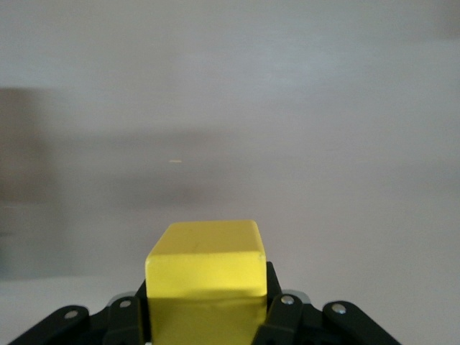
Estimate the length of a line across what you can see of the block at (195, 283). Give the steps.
Actual size ≈ 5.2 cm
Edge pixels: (146, 285), (266, 281)
Size in the image = √((266 − 146)² + (285 − 281)²) = 120 px
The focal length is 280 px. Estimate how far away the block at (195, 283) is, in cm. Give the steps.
Distance = focal length × actual size / size in the image = 280 × 5.2 / 120 = 12.1 cm
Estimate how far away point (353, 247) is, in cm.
50.4
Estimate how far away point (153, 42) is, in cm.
41.9
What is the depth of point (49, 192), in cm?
49.2
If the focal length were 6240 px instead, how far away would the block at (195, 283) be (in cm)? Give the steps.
Distance = focal length × actual size / size in the image = 6240 × 5.2 / 120 = 270.4 cm
